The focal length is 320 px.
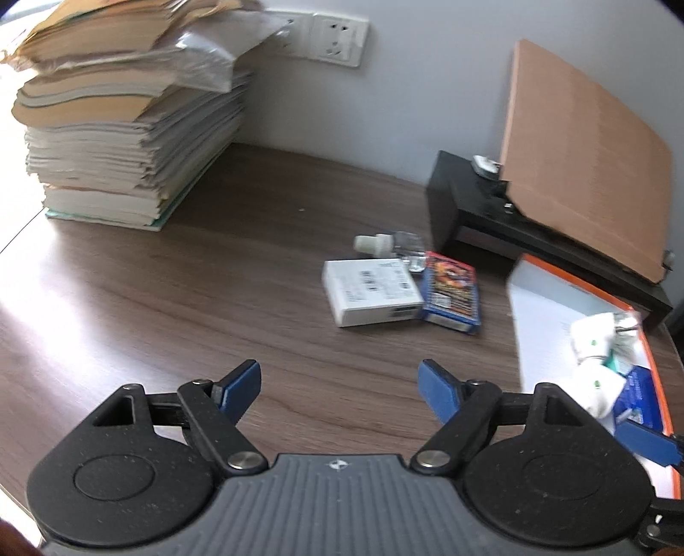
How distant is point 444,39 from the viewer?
344mm

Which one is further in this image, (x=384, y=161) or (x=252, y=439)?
(x=384, y=161)

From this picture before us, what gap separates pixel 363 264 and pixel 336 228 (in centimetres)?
9.4

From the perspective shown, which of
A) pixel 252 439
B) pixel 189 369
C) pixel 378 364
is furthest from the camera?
pixel 378 364

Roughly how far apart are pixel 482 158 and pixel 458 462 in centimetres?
46.5

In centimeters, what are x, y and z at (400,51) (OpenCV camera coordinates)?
(8.8, -35.8, 37.1)

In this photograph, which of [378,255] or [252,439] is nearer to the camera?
[252,439]

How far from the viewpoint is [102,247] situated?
27.6 cm

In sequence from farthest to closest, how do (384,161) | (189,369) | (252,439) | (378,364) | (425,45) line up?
1. (384,161)
2. (425,45)
3. (378,364)
4. (189,369)
5. (252,439)

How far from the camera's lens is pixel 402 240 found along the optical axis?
0.333m

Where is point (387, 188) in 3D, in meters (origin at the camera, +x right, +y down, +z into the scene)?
(0.071, -0.161, 0.473)

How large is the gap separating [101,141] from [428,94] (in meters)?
0.442

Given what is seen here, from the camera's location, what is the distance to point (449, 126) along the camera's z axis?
0.438 meters

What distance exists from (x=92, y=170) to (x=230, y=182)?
0.196 meters

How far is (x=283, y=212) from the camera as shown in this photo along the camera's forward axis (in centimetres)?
37.3

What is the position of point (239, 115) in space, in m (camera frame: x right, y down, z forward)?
(-0.165, -0.287, 0.443)

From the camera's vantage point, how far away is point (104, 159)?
0.233 meters

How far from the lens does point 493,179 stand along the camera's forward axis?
39.4cm

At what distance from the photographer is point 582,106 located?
0.301m

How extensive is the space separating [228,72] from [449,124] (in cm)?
37.3

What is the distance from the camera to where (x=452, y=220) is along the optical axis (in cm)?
33.1

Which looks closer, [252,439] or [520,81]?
[252,439]

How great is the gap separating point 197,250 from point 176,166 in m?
0.098
